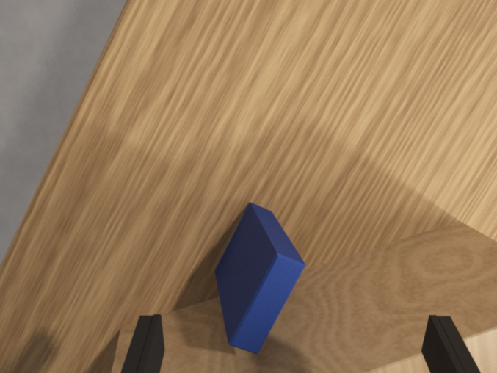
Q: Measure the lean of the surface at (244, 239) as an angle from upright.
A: 0°
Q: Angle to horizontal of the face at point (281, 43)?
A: 0°
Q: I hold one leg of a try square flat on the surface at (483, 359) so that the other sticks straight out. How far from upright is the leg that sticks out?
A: 0°
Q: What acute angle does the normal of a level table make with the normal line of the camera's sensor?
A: 18°
